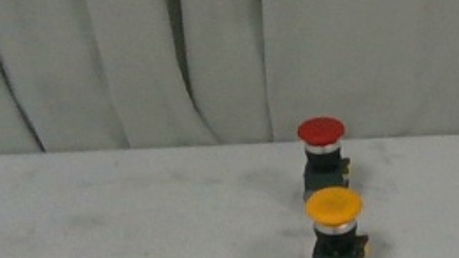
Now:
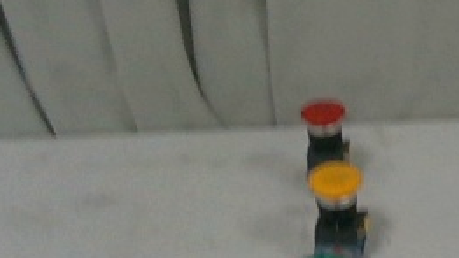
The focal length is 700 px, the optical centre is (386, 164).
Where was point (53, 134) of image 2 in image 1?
[42, 150]
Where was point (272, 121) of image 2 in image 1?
[269, 137]
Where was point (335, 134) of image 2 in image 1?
[334, 151]
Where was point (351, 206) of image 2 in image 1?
[350, 230]
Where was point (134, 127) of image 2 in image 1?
[126, 143]
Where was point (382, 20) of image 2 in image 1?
[383, 33]
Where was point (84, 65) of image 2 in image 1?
[74, 80]
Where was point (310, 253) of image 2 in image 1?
out of view
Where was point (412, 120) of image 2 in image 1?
[414, 135]
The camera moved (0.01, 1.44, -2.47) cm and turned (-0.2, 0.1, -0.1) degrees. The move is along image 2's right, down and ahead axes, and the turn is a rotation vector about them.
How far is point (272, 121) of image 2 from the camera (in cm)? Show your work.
Match in image 1: (269, 137)
Lens distortion: small
Corrected for the turn = (269, 137) rotated by (0.2, -0.1, 0.1) degrees = (268, 134)
Disparity in y = 134 − 121 = 13 px
Pixels from centre = 134 − 164 = -30 px
Depth = (focal length × move down − pixels from centre × move ahead) ÷ disparity = (700 × 1.44 − (-30) × (-2.47)) ÷ 13 = (1008 − 74.1) ÷ 13 = 933.9 ÷ 13 = 71.8 cm
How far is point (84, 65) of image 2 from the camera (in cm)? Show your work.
Match in image 1: (74, 80)
Lens distortion: small
Corrected for the turn = (74, 80) rotated by (0.2, -0.1, 0.1) degrees = (73, 77)
Disparity in y = 77 − 65 = 12 px
Pixels from centre = 77 − 164 = -87 px
Depth = (focal length × move down − pixels from centre × move ahead) ÷ disparity = (700 × 1.44 − (-87) × (-2.47)) ÷ 12 = (1008 − 214.89) ÷ 12 = 793.11 ÷ 12 = 66.1 cm
